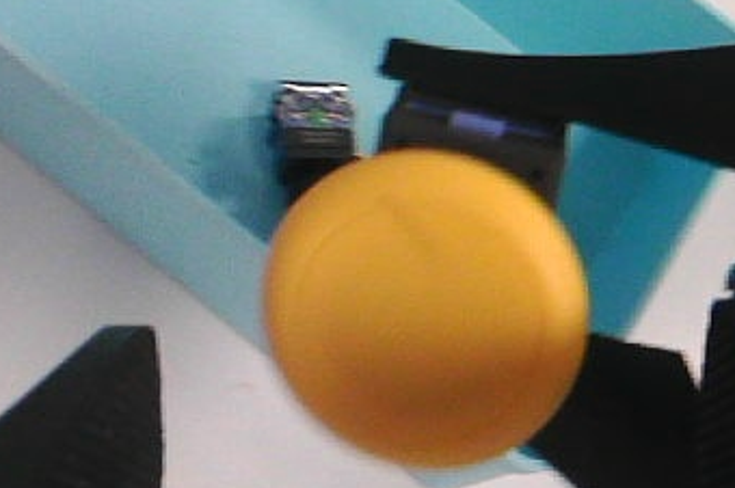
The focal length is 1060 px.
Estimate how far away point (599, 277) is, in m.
0.492
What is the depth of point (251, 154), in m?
0.490
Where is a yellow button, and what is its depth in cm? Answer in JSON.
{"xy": [424, 283], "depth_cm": 11.6}
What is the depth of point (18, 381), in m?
0.416
